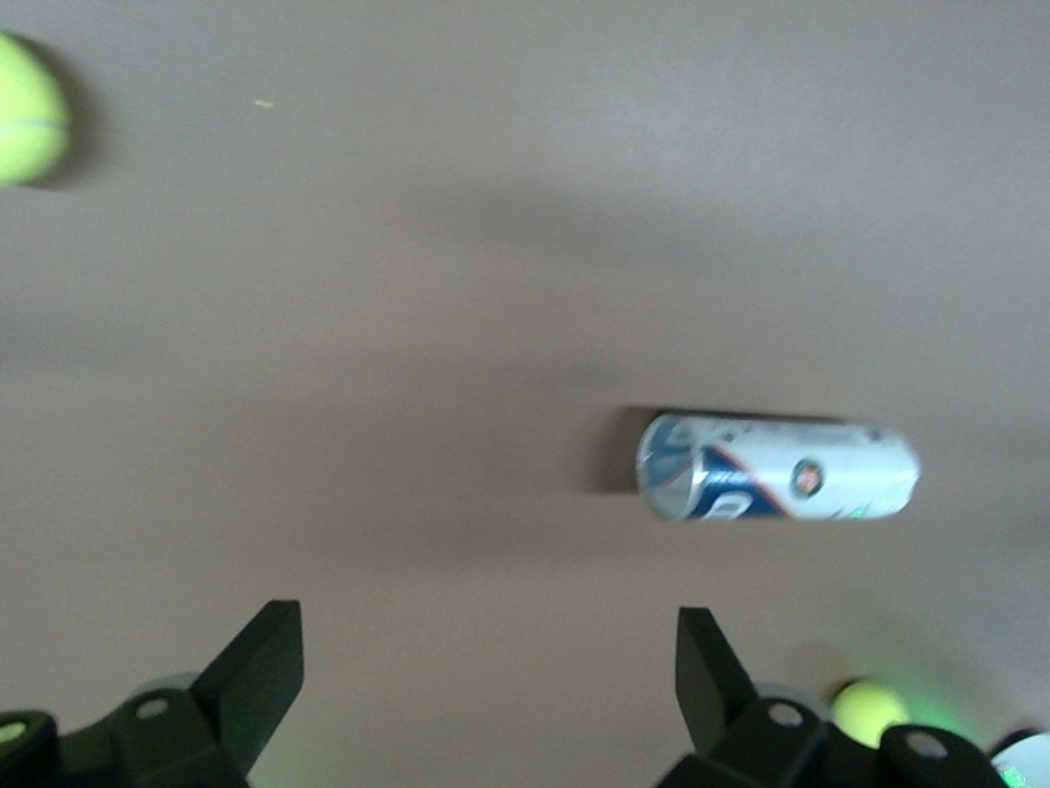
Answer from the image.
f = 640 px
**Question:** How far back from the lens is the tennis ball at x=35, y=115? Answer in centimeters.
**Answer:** Depth: 27.6 centimeters.

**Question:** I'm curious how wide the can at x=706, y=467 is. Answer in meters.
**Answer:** That'd be about 0.071 meters.

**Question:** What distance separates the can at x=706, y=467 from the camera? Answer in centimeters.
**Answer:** About 43.2 centimeters from the camera.

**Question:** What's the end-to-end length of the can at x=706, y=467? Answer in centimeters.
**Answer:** It's about 22.5 centimeters long.

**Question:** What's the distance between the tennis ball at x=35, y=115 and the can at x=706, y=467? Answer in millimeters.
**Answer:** My estimate is 407 millimeters.

